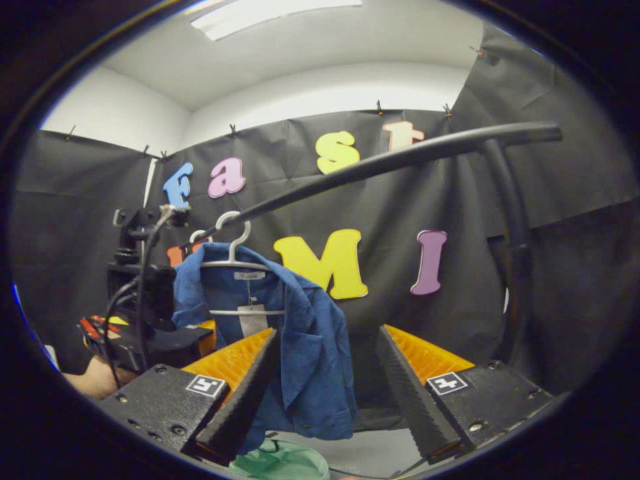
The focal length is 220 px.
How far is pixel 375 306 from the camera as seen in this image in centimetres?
73.3

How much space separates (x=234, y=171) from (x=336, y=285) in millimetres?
740

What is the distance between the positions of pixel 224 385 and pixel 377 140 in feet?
3.378

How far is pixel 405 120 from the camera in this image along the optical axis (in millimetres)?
869

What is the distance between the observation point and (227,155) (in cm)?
93.8

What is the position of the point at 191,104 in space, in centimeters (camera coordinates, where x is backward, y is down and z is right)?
(-172.7, -189.3, -159.0)

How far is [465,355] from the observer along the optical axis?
638mm

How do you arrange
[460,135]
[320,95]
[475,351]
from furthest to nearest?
[320,95], [475,351], [460,135]

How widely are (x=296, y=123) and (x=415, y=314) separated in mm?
1135

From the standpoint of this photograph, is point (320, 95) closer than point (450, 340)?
No

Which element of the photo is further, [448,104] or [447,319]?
[448,104]

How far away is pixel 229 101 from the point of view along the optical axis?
175.5 cm

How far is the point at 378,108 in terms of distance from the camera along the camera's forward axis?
900 mm

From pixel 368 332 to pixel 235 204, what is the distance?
81.0 centimetres

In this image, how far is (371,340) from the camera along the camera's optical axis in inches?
28.09

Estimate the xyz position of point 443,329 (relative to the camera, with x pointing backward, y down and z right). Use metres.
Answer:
(-0.689, 0.411, 0.497)

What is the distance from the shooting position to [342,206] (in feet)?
2.682

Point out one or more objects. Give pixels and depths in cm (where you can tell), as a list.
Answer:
- upright black post (513, 247)
- shirt (310, 347)
- green hamper (277, 464)
- rail (397, 157): 14.3 cm
